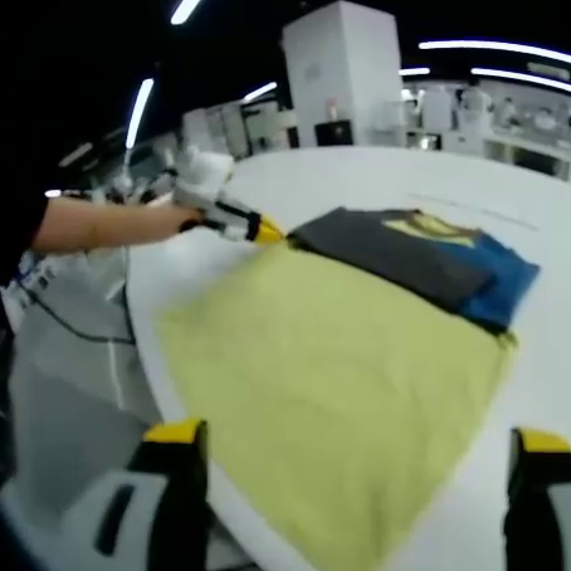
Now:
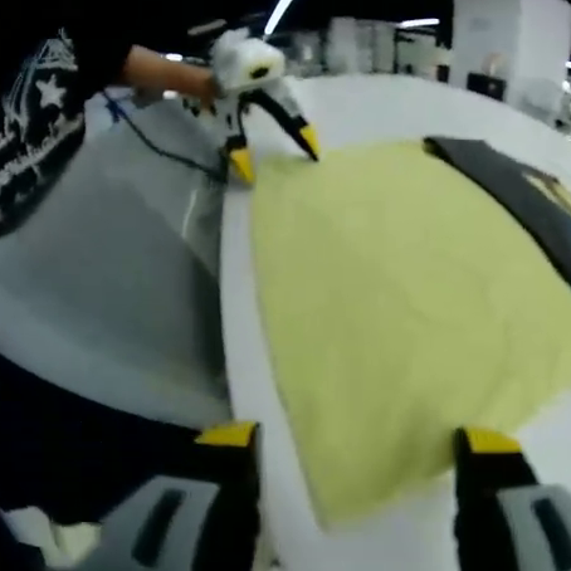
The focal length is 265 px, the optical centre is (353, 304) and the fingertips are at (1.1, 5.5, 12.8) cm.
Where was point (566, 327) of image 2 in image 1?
[467, 353]
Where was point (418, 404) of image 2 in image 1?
[369, 480]
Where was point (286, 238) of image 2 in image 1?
[208, 392]
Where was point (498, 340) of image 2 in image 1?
[409, 403]
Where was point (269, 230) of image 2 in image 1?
[192, 388]
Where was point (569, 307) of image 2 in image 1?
[463, 334]
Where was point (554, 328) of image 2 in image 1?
[455, 364]
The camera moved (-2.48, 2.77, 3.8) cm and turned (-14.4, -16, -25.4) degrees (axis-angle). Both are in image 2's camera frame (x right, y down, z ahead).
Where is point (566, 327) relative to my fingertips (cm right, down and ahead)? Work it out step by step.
Same point in image 1: (467, 353)
Lens distortion: too large to triangulate
Estimated depth ~ 15.1 cm
Right of the camera ~ 16.0 cm
Down from the camera ~ 1.7 cm
From the fingertips = (right, down, depth) - fingertips = (16.0, 1.7, 15.1) - (1.1, 5.5, 12.8) = (14.9, -3.8, 2.3) cm
Would closing now pinch that exact spot? no
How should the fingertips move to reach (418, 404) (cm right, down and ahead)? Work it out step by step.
Same point in image 1: (369, 480)
Lens distortion: too large to triangulate
Estimated depth ~ 12.8 cm
Right of the camera ~ 3.4 cm
Down from the camera ~ 5.2 cm
From the fingertips = (right, down, depth) - fingertips = (3.4, 5.2, 12.8) - (1.1, 5.5, 12.8) = (2.3, -0.3, 0.0) cm
Would closing now pinch that exact spot? maybe
